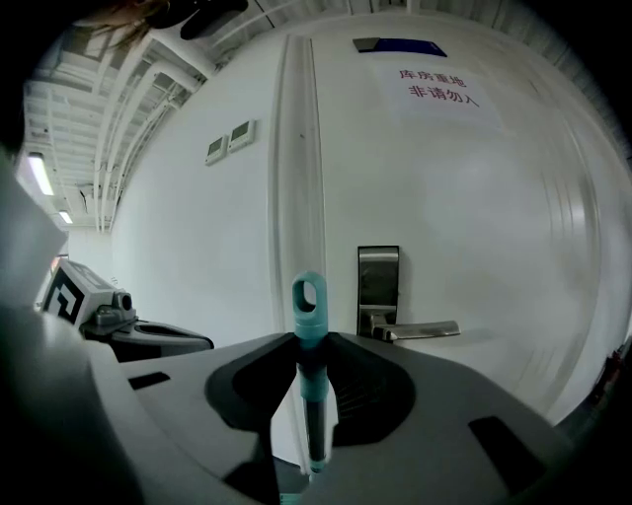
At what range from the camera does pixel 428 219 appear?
237mm

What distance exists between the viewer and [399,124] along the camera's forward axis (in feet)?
0.839

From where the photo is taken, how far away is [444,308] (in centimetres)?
23.5

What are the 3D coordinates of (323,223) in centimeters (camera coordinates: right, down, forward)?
(1.4, -5.4, 26.9)

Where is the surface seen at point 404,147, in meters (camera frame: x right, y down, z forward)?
(0.190, -0.227, 0.254)

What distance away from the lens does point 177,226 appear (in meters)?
0.378

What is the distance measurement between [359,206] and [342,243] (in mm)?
75

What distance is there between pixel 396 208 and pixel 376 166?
95 mm

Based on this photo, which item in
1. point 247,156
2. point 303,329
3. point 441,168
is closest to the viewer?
point 303,329

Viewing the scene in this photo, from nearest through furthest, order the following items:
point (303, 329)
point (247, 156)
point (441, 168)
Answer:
point (303, 329) → point (441, 168) → point (247, 156)

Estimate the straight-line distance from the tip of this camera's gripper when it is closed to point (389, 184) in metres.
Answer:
0.275

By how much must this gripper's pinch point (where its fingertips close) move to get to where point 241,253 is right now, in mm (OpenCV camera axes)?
(-156, -50, 201)

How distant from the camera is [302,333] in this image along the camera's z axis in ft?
0.321

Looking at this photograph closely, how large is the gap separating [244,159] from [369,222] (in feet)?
1.134

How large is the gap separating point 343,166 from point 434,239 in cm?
22.5

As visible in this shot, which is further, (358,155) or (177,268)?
(177,268)

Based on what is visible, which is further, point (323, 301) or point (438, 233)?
point (438, 233)

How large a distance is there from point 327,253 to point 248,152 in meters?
0.335

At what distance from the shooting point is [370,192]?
259 millimetres

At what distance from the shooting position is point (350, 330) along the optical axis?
0.264 m

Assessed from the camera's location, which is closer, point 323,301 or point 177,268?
point 323,301

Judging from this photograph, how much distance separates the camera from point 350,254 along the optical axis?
0.265 m

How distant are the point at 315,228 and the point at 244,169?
0.816 ft

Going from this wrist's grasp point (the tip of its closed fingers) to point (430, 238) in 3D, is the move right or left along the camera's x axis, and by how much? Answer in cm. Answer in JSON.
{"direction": "right", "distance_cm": 21.8}

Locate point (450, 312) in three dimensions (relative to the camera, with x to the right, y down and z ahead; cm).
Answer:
(27.7, 12.2, 23.2)

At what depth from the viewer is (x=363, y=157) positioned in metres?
0.264
